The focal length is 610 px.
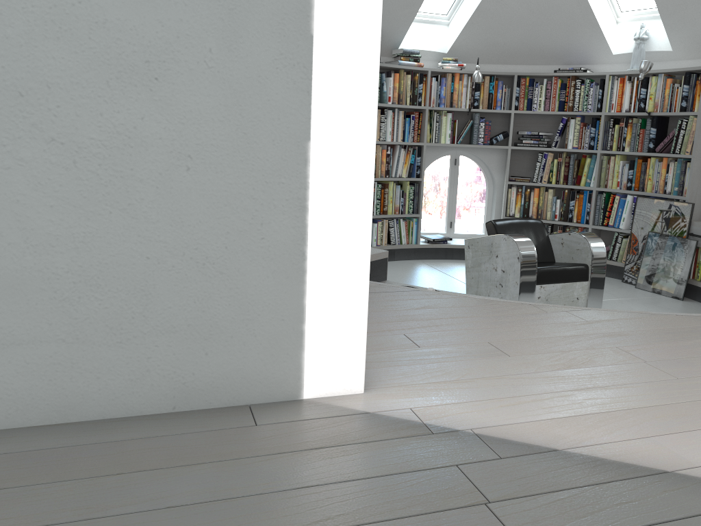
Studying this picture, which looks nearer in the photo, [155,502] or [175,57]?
[155,502]

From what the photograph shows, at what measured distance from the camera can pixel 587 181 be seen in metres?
6.34

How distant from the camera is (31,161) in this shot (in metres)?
1.22

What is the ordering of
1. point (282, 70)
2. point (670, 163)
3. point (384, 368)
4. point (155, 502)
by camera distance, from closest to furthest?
point (155, 502), point (282, 70), point (384, 368), point (670, 163)

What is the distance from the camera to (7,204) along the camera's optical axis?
4.02 feet

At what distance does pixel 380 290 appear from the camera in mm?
2597

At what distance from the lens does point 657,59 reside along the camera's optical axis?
6004 millimetres

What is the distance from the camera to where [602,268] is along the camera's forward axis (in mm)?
4642

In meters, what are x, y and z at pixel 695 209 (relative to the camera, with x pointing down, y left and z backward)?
(-0.32, -3.16, -5.55)

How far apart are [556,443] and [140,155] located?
1.10 meters

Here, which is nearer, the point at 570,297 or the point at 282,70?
the point at 282,70

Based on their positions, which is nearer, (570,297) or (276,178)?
(276,178)

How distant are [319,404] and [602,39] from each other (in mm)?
5804

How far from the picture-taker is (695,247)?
536 cm

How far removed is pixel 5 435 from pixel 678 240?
564 cm

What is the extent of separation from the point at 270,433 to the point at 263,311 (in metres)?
0.28

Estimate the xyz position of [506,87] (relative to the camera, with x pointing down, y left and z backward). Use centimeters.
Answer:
(-175, -174, -675)

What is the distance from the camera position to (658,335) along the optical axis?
213 cm

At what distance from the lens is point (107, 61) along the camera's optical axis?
1234 mm

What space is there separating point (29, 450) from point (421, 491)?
0.79m

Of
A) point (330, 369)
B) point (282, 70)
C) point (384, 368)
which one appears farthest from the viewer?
point (384, 368)

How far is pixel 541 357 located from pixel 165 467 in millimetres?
1171

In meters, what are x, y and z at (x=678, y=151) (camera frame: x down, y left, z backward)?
(-0.86, -3.03, -5.59)
